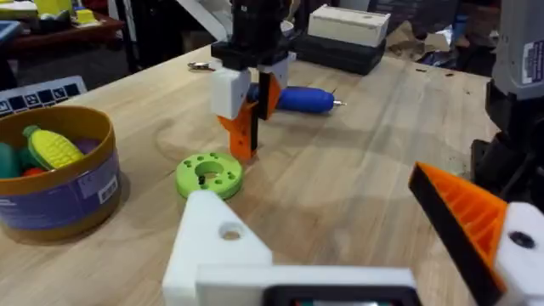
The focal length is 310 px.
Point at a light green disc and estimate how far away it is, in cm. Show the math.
Position in the image: (210, 171)
Opposite edges: (176, 175), (242, 175)
Span in the image = 242 - 176 = 66 px
Real span ≈ 8.5 cm
Distance from the camera = focal length * real span / span in the image = 310 * 8.5 / 66 = 39.9 cm
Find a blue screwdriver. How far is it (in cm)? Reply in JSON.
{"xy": [308, 100], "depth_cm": 57.5}
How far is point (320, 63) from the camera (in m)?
0.81
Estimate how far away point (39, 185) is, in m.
0.28
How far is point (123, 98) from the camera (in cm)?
61.3
